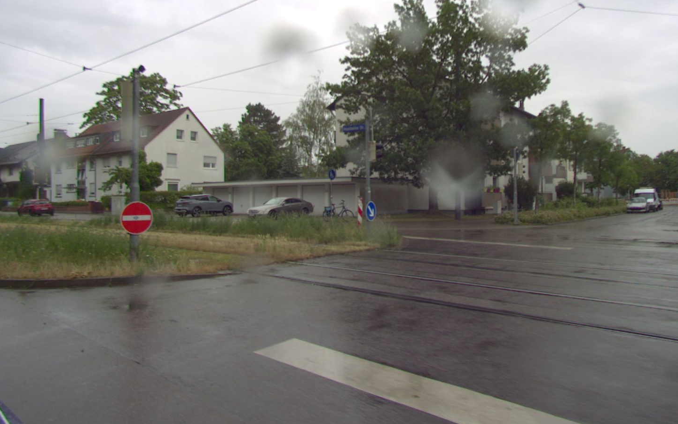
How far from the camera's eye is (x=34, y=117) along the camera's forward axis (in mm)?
49994

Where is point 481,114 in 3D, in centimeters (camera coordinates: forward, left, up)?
(2848, -890, 594)

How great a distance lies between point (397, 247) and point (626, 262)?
578 centimetres

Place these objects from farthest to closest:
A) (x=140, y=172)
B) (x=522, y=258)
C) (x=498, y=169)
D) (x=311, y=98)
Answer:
(x=311, y=98), (x=140, y=172), (x=498, y=169), (x=522, y=258)

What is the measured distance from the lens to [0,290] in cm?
802

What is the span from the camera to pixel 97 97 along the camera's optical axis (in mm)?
82081

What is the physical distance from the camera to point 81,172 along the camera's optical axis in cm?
5719

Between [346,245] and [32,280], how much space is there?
25.5 ft

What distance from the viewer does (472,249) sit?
1232 cm

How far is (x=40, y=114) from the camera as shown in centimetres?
5046

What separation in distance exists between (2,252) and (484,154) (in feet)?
81.3

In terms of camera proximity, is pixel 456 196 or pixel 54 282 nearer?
pixel 54 282

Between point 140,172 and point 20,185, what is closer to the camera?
point 140,172

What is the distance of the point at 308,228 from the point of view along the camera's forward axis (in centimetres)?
1757

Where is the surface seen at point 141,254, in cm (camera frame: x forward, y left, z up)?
(1246, 500, -103)

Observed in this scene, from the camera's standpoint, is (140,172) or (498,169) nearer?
(498,169)

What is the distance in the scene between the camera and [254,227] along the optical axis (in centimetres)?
1801

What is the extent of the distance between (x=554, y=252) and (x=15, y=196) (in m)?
76.1

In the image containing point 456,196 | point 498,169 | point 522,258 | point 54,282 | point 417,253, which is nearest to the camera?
point 54,282

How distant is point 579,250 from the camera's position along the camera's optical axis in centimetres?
1137

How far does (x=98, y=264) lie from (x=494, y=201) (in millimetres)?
29995

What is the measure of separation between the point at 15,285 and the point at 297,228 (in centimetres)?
926

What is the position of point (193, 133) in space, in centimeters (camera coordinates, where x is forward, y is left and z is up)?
(5255, 1584, 838)
